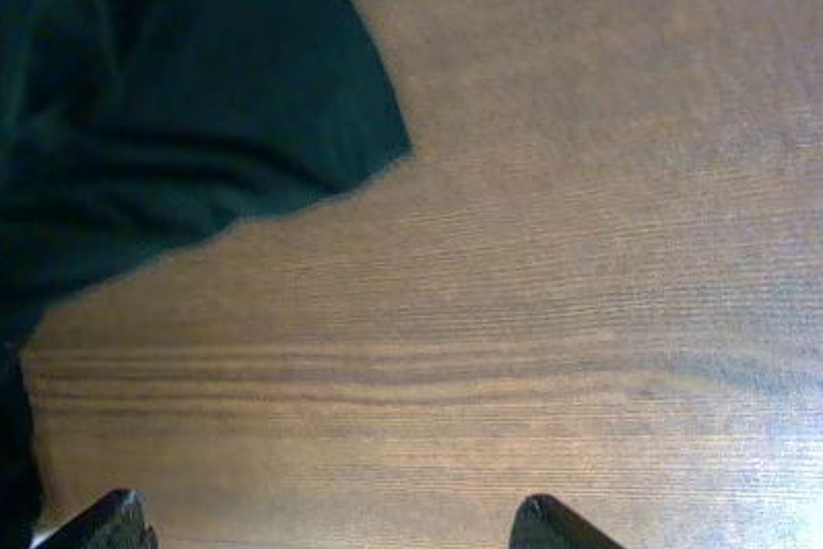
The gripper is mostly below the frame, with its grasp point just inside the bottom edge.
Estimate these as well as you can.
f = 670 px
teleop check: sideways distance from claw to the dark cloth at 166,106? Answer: left 81 mm
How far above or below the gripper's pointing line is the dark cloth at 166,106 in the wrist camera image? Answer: up 13 mm
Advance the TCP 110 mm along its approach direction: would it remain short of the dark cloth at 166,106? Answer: yes
